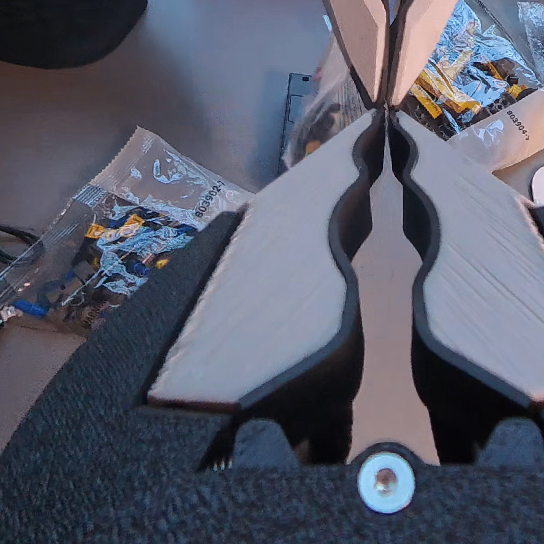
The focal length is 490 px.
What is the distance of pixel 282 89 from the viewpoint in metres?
0.38

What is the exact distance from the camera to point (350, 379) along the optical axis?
77 millimetres

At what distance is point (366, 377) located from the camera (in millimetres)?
298

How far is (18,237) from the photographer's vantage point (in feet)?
1.06

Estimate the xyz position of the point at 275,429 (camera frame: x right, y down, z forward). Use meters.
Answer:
(0.002, 0.018, 0.067)

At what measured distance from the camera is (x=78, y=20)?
0.36m

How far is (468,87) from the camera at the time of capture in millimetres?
349

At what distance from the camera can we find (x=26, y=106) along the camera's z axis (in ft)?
1.17

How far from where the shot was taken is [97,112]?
0.36 metres

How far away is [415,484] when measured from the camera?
0.06 meters

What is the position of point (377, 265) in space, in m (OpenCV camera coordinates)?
(0.072, -0.006, 0.324)
